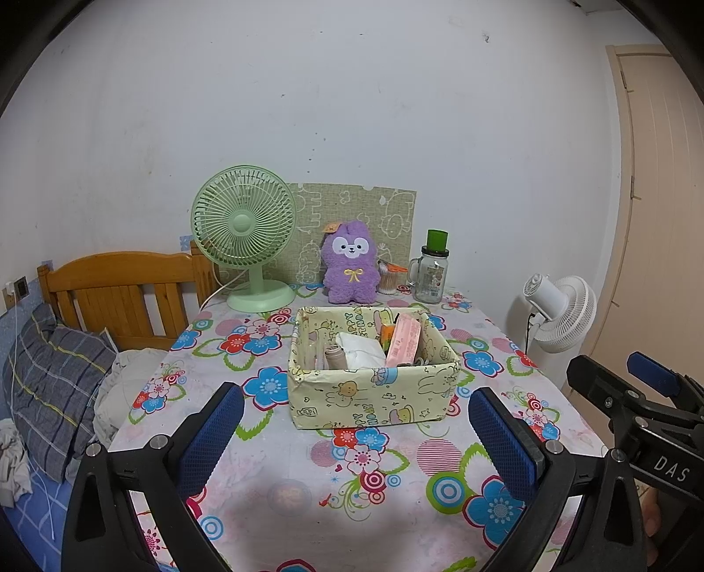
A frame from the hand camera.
i need the depth for the box at (374, 395)
(Unit: centimetres) No need to be exact. Answer in JSON.
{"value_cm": 29}
What's the distance to the spot at pixel (364, 471) from the camera position (centimetres)? No need to be exact. Answer in JSON.
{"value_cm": 26}
Is the spot at pixel (219, 155) in front of the spot at pixel (529, 333), as seen from the camera? Answer in JSON.
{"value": true}
Check whether the distance from the camera to the green board at (356, 207) exceeds 48 centimetres. Answer in JSON.
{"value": true}
